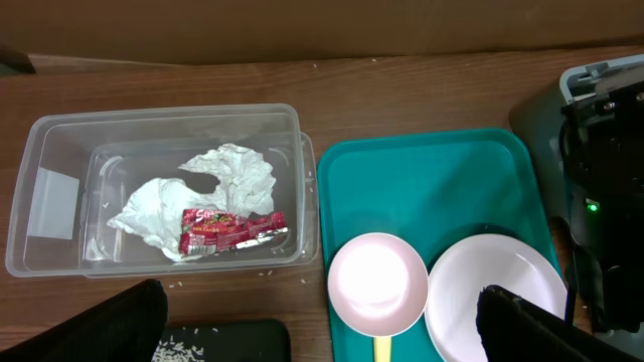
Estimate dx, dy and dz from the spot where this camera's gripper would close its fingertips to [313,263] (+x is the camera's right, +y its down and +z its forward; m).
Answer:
(-0.014, 0.077, 0.347)

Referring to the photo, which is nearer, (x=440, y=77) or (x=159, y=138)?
(x=159, y=138)

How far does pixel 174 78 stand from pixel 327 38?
24.8 centimetres

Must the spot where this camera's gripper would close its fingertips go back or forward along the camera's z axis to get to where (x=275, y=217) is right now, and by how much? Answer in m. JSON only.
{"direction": "forward", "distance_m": 0.314}

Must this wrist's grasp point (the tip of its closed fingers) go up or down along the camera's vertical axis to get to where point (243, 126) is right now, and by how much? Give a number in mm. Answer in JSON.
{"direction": "up", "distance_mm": 106}

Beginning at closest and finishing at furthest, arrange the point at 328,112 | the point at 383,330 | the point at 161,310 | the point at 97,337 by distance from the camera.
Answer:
the point at 97,337
the point at 161,310
the point at 383,330
the point at 328,112

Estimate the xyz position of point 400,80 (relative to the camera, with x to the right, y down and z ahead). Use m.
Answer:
(0.121, -0.159, 0.513)

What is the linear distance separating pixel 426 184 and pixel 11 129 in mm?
626

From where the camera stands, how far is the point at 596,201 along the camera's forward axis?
178mm

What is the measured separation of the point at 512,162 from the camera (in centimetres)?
47.6

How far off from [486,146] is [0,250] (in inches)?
27.56

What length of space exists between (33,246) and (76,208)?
0.254 ft

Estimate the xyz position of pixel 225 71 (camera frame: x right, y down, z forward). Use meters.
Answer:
(-0.156, -0.174, 0.516)

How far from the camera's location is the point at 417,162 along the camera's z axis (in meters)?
0.475

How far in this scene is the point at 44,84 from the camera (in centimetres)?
51.1

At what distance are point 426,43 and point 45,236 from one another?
0.572 m

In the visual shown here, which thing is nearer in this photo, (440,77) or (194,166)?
(194,166)

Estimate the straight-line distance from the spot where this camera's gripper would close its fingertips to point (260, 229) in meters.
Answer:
0.322

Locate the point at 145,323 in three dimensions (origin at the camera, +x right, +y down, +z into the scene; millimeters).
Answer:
(-47, 37, 85)

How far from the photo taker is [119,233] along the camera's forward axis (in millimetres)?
446

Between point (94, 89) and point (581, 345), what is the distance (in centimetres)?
63.1

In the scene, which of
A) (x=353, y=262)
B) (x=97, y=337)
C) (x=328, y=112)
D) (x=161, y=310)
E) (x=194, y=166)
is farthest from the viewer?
(x=328, y=112)

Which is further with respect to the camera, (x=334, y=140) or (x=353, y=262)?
(x=334, y=140)

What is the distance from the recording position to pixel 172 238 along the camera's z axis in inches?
15.99

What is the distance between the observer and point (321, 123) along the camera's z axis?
1.623 feet

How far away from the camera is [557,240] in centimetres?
44.8

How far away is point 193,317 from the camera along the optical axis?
1.396 feet
